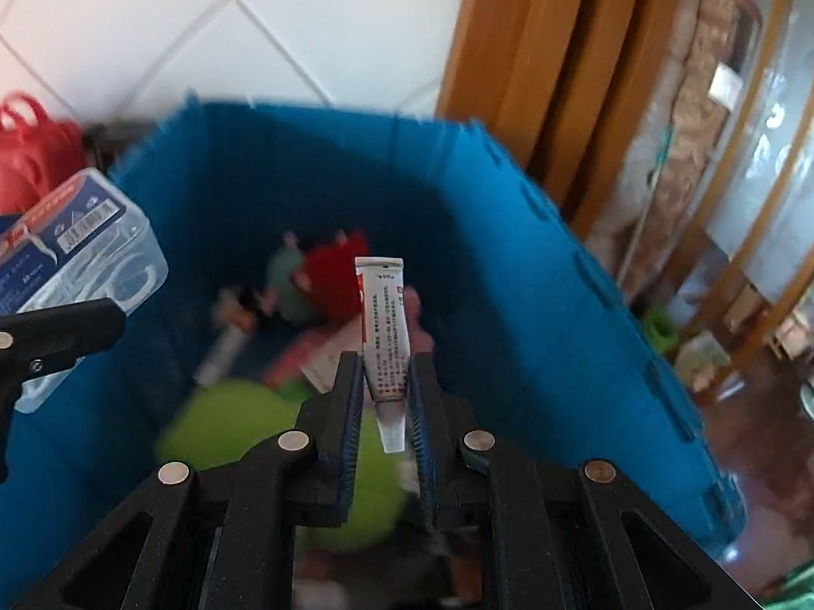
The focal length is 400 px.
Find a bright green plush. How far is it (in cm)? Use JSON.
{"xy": [224, 420], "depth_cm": 26.8}
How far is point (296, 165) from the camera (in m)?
0.528
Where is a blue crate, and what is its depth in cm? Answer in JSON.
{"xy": [538, 338], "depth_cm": 33.5}
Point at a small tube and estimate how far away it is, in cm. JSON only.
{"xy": [381, 275], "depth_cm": 13.9}
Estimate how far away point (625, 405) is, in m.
0.227
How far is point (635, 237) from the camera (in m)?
0.961
